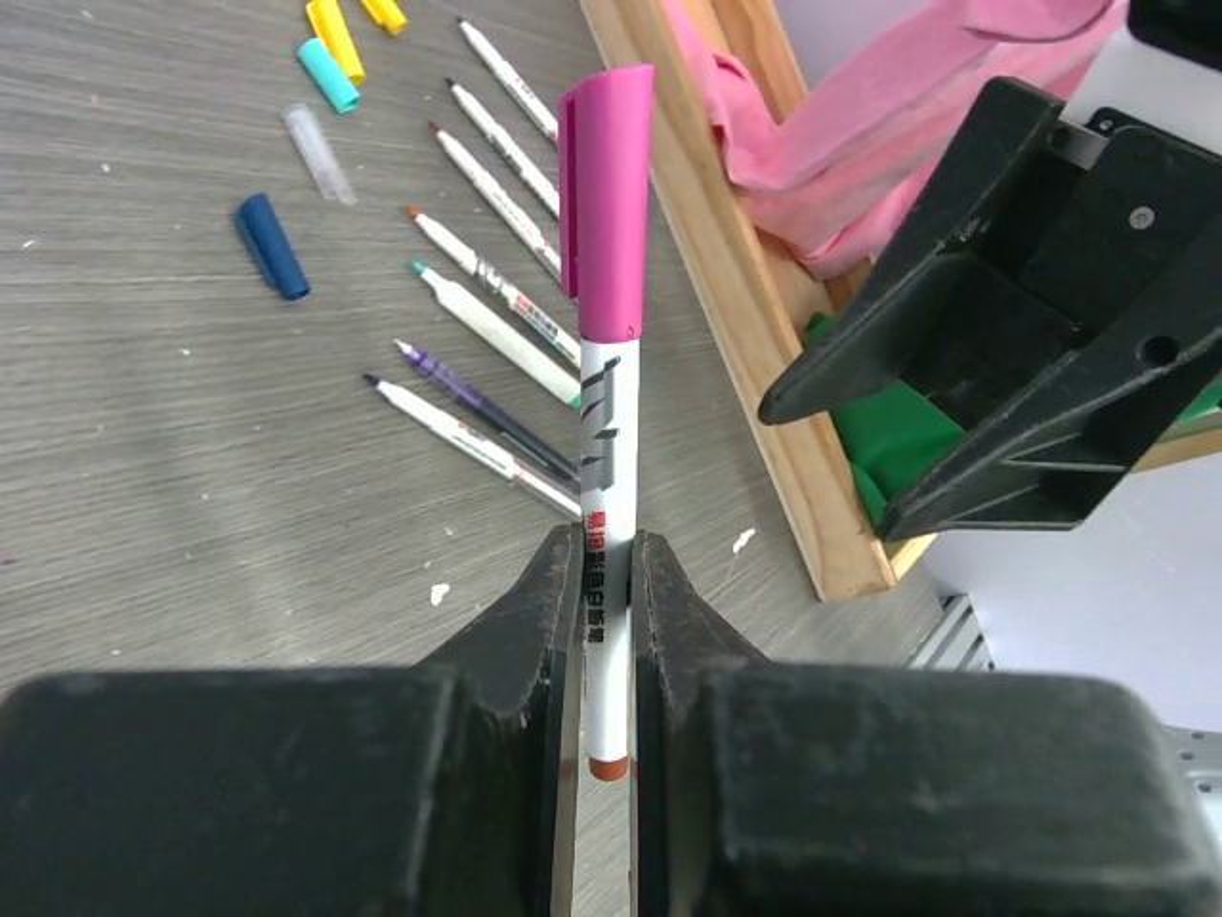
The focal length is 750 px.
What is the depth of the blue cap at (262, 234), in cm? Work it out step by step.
Actual span: about 4.1 cm
Endpoints: (246, 200), (293, 299)
Span in pixels = sqrt((293 - 246)^2 + (299 - 200)^2) = 110 px
Distance = focal length * actual span / span in pixels = 750 * 4.1 / 110 = 28.0 cm
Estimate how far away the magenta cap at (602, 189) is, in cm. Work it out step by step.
Actual span: about 4.0 cm
Endpoints: (596, 340), (607, 71)
Span in pixels = sqrt((607 - 596)^2 + (340 - 71)^2) = 269 px
Distance = focal length * actual span / span in pixels = 750 * 4.0 / 269 = 11.2 cm
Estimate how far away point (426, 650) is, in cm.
29.9
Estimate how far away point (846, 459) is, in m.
0.513
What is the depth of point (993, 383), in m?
0.243
